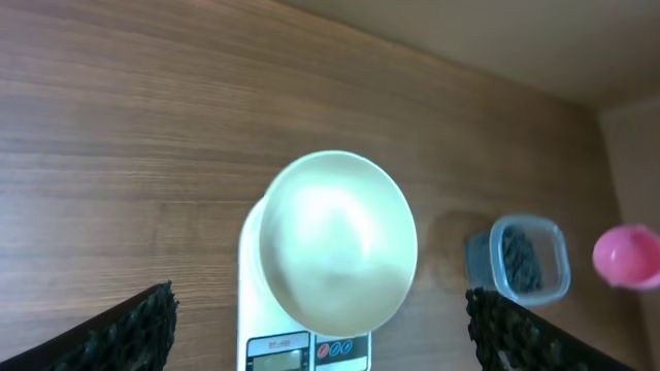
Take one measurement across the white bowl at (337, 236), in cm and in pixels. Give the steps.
Real span: about 16.6 cm
Edges: (338, 152), (338, 336)
Span in the image = 336 - 152 = 184 px
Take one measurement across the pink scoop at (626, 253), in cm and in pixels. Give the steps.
Real span: about 7.4 cm
Edges: (626, 226), (626, 287)
Span in the image = 287 - 226 = 61 px
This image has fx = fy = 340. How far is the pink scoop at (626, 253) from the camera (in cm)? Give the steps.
Distance from the camera = focal length * real span / span in the image = 340 * 7.4 / 61 = 41.2 cm
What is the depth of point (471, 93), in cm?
60.2
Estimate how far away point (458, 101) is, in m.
0.581
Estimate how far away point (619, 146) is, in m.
0.797
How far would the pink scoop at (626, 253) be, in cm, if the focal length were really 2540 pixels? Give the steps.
Distance from the camera = focal length * real span / span in the image = 2540 * 7.4 / 61 = 308.1 cm
